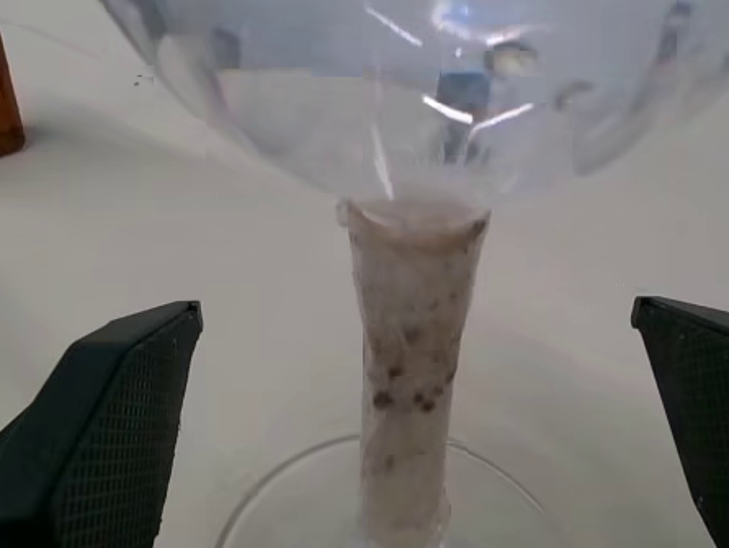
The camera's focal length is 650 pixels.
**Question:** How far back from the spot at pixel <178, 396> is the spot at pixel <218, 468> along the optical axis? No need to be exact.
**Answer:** 0.05 m.

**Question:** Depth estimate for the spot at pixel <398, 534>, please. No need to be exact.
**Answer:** 0.12 m.

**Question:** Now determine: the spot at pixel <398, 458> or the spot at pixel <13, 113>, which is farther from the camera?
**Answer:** The spot at pixel <13, 113>.

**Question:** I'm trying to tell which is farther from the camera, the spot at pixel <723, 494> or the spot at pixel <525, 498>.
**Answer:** The spot at pixel <525, 498>.

